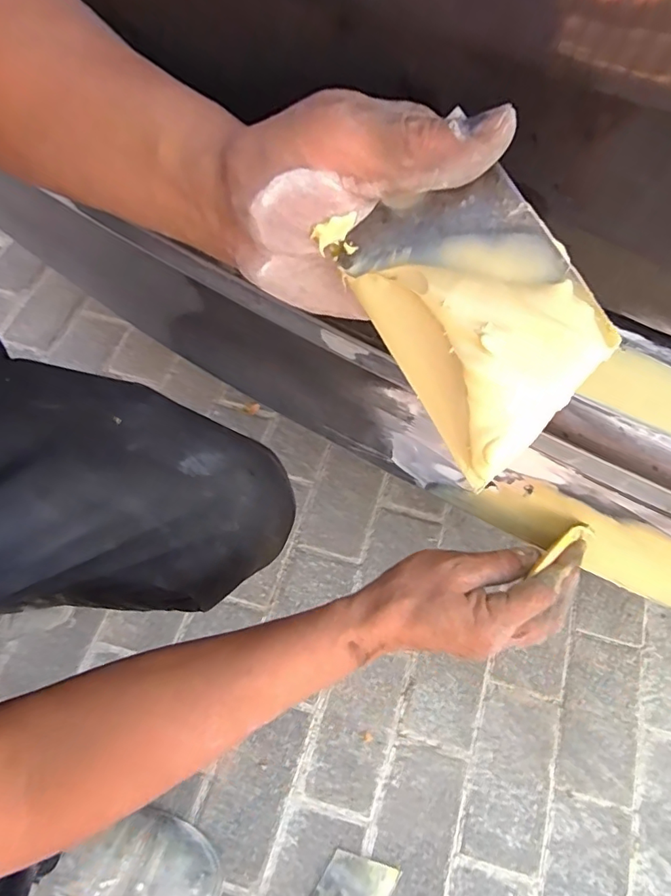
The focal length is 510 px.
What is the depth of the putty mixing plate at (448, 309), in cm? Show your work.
Endpoints: (338, 217), (501, 474)
Physical size ≈ 12.1 cm
Apparent size = √((501 - 338)² + (474 - 217)²) = 304 px
Distance = focal length · physical size / apparent size = 510 · 12.1 / 304 = 20.3 cm
